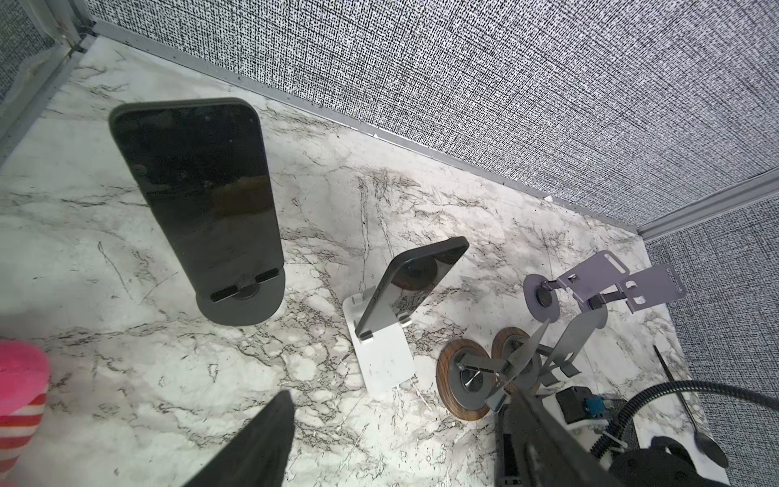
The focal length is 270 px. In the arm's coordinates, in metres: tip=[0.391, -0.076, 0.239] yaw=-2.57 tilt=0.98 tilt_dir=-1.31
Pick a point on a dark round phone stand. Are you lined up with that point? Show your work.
Dark round phone stand: at (240, 303)
Spot straight below the gripper: (306, 395)
Gap right in the image ~ -0.078 m
Gap up in the image ~ 0.082 m
Image right, in the arm's axes = (cos(yaw), sin(yaw)) = (cos(-2.57), sin(-2.57)) = (-0.841, -0.541)
Image up, in the arm's axes = (-sin(yaw), cos(yaw)) = (0.541, -0.841)
Move = gap right * image right + gap up * image up = -0.078 * (-0.841, -0.541) + 0.082 * (0.541, -0.841) = (0.110, -0.027) m
Target = tip + move = (0.391, -0.076) + (0.110, -0.027) = (0.501, -0.103) m
Length of the move = sqrt(0.110**2 + (-0.027)**2) = 0.113 m
Lined up (within 0.02 m)? 0.113 >= 0.02, so no
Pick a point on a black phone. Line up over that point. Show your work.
Black phone: at (202, 190)
Spot straight below the gripper: (306, 395)
Gap right in the image ~ -0.100 m
Gap up in the image ~ 0.115 m
Image right, in the arm's axes = (cos(yaw), sin(yaw)) = (cos(-2.57), sin(-2.57)) = (-0.841, -0.541)
Image up, in the arm's axes = (-sin(yaw), cos(yaw)) = (0.541, -0.841)
Move = gap right * image right + gap up * image up = -0.100 * (-0.841, -0.541) + 0.115 * (0.541, -0.841) = (0.146, -0.043) m
Target = tip + move = (0.391, -0.076) + (0.146, -0.043) = (0.537, -0.119) m
Length of the move = sqrt(0.146**2 + (-0.043)**2) = 0.152 m
Lined up before moving (within 0.02 m)? 0.152 >= 0.02, so no
